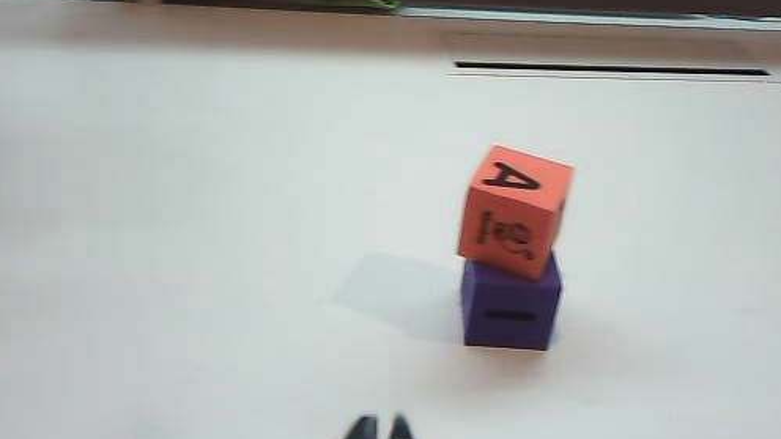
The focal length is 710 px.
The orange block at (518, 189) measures 0.052 m across.
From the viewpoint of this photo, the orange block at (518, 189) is 0.391 m away.
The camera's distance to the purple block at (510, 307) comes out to 0.408 m.
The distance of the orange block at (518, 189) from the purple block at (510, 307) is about 0.070 m.
